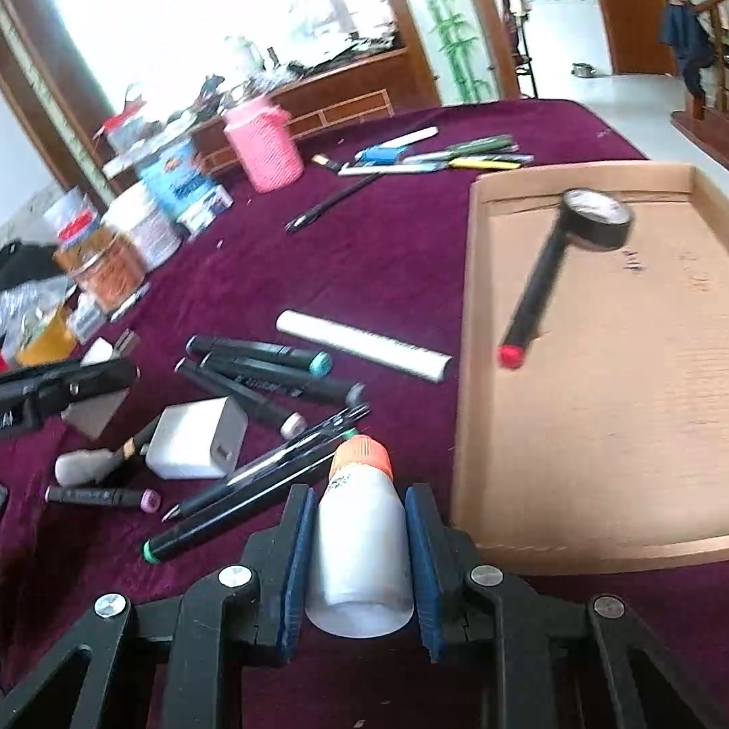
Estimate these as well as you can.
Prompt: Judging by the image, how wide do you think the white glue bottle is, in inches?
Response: Around 0.9 inches.

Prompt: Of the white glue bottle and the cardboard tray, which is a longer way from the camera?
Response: The cardboard tray.

